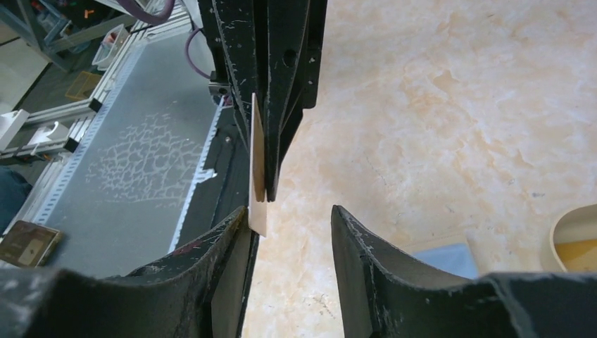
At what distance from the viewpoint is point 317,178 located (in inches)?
16.31

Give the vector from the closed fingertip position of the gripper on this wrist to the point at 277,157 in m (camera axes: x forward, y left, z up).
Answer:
(0.027, 0.008, 0.028)

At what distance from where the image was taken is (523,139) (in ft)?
1.100

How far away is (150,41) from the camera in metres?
0.853

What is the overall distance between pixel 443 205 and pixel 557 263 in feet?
0.368

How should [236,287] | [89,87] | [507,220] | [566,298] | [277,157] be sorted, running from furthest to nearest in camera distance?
[89,87], [507,220], [277,157], [236,287], [566,298]

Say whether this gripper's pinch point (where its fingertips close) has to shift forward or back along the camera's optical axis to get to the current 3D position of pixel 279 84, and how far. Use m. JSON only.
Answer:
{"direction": "forward", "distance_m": 0.019}

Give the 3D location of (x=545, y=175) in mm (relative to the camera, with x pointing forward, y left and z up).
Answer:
(308, -253, -5)

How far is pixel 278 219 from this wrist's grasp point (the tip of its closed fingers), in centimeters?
26.0

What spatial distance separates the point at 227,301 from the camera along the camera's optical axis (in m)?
0.095

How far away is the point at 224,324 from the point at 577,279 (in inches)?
3.40

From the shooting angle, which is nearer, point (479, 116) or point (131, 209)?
point (479, 116)

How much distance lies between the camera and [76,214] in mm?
567

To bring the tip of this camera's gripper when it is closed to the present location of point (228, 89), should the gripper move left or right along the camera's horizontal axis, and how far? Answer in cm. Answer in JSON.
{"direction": "left", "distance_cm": 4.6}

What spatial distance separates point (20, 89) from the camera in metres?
3.534

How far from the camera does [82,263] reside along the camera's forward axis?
494 millimetres

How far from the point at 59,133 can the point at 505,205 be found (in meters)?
0.899

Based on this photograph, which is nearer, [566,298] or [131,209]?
[566,298]

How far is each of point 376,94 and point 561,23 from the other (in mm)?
246

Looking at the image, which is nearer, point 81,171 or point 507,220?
point 507,220

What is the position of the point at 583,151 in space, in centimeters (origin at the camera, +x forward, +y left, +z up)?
(30.7, -29.0, 2.0)

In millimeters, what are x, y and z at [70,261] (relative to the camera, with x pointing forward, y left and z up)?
(508, 387, -153)

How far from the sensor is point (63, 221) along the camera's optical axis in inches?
22.46

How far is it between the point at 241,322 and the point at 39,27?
423.1cm

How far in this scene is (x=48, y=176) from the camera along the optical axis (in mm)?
680

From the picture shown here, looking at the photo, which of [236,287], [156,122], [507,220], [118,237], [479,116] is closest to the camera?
[236,287]

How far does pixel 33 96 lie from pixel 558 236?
4659 mm
